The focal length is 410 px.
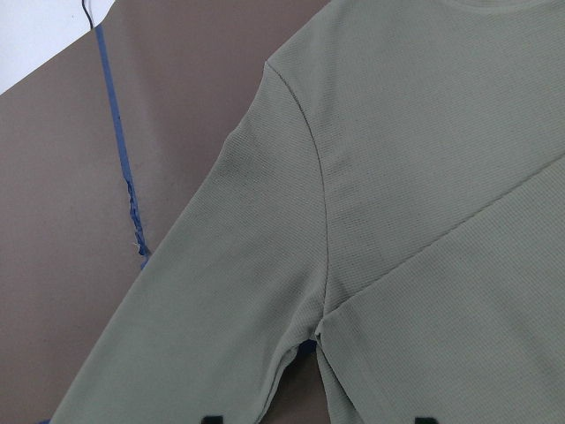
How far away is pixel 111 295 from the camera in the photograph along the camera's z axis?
39.1cm

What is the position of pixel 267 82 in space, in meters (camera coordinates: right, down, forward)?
(-0.014, -0.114, 0.363)

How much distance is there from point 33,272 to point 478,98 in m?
0.459

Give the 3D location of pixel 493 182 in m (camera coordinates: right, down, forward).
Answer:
(0.141, -0.019, 0.275)

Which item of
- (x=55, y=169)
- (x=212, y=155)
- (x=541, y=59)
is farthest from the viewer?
(x=55, y=169)

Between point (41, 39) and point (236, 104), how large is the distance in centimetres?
51.9

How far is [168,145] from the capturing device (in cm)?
39.6

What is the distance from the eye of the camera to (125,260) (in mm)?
392

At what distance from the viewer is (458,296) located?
0.889 ft

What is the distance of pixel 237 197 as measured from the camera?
35.5 centimetres

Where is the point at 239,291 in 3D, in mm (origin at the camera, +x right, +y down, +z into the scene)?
(-36, 67, 337)

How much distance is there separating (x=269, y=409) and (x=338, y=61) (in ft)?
0.925

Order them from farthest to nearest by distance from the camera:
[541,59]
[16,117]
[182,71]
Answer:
[16,117], [182,71], [541,59]

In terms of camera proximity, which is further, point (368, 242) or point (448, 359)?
point (368, 242)

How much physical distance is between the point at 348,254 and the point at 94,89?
1.120 ft

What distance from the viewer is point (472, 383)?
25.9cm

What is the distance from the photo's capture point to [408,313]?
0.283 m

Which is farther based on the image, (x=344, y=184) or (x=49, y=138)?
(x=49, y=138)

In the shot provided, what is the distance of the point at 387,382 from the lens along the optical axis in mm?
280

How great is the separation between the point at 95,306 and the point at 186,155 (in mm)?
172

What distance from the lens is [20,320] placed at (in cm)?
43.4

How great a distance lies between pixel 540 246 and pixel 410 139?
11.1cm
